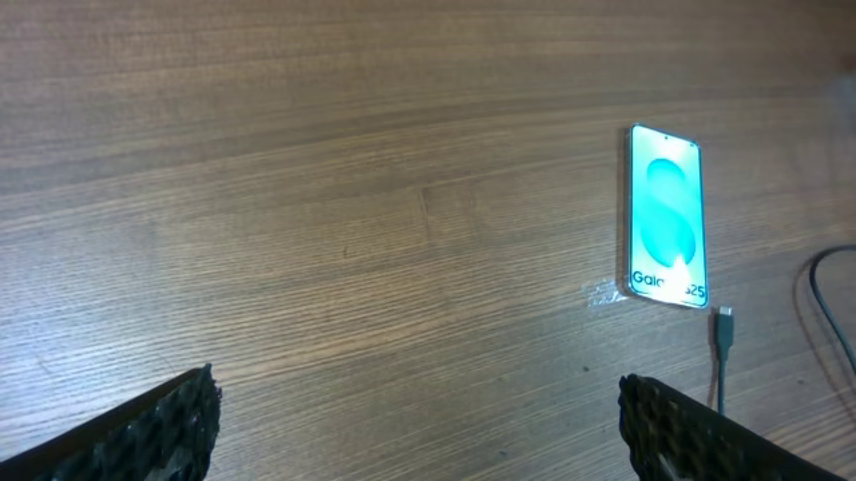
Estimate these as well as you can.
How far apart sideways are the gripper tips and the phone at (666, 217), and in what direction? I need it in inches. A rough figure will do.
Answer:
7 in right.
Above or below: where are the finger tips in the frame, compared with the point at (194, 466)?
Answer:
Above.
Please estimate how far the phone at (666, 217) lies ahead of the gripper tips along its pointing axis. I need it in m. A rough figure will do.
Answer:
0.25 m.
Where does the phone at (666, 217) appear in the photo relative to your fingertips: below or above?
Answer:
Above.
